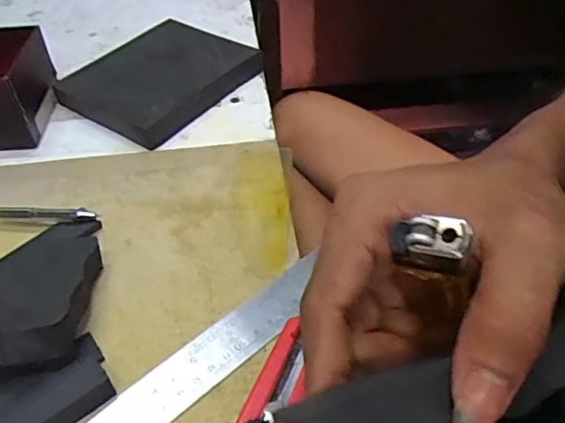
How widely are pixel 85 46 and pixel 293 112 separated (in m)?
0.241

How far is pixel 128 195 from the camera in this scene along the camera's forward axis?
1.282ft

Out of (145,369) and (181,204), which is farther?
(181,204)

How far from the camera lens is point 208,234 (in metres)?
0.359

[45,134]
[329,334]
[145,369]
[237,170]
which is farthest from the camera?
[45,134]

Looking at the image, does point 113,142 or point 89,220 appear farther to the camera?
point 113,142

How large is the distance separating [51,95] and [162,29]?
0.132 m

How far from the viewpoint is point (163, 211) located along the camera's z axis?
1.233 ft

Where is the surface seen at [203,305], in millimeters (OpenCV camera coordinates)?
(-46, 55, 318)

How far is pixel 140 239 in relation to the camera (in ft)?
1.182

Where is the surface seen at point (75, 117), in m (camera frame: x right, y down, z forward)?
(-0.175, -0.079, 0.464)

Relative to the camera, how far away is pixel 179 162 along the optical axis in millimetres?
414

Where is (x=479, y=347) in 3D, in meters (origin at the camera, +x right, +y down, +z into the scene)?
(0.055, 0.038, 0.153)

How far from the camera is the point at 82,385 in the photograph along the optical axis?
278 millimetres

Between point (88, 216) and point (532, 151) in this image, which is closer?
point (532, 151)

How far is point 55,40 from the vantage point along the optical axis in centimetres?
57.8

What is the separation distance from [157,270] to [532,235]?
0.772ft

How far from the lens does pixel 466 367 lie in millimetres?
155

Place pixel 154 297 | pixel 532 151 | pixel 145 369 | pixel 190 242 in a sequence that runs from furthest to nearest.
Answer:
pixel 190 242
pixel 154 297
pixel 145 369
pixel 532 151

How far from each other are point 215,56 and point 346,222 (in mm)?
360

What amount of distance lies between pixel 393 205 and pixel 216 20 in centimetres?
46.7

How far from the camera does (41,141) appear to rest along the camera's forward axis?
0.445m
